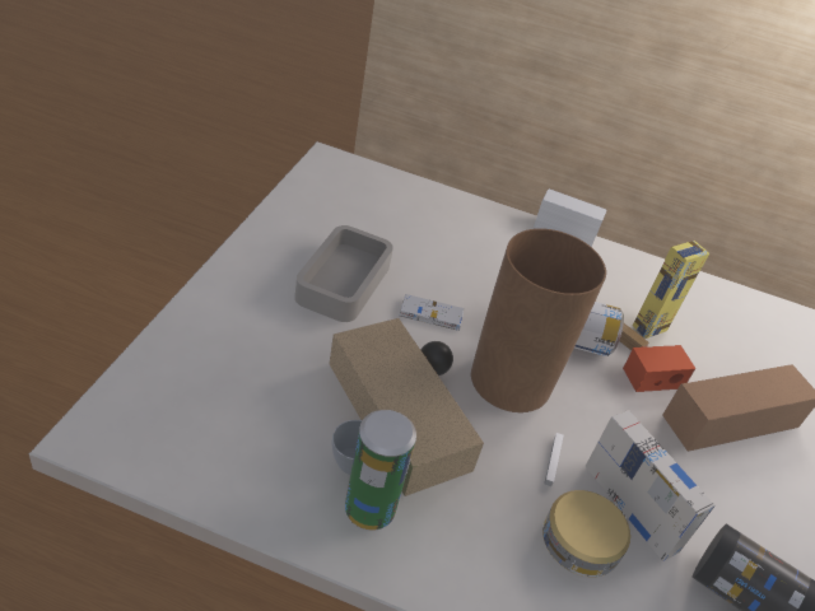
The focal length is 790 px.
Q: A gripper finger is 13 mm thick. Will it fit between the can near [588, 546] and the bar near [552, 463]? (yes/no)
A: Yes.
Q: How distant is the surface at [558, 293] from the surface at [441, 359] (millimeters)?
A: Approx. 189 mm.
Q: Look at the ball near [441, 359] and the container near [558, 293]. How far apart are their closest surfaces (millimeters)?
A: Approx. 26 mm.
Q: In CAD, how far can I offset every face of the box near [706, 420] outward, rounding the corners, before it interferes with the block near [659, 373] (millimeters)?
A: Approx. 33 mm.
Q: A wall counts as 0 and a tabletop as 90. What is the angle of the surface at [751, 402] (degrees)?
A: Approx. 90 deg.
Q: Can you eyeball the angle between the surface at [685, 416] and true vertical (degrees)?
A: Approx. 0 deg.
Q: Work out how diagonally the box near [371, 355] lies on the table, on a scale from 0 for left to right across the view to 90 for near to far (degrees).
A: Approx. 62 deg.
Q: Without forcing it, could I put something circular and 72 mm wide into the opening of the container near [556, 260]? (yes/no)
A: Yes.
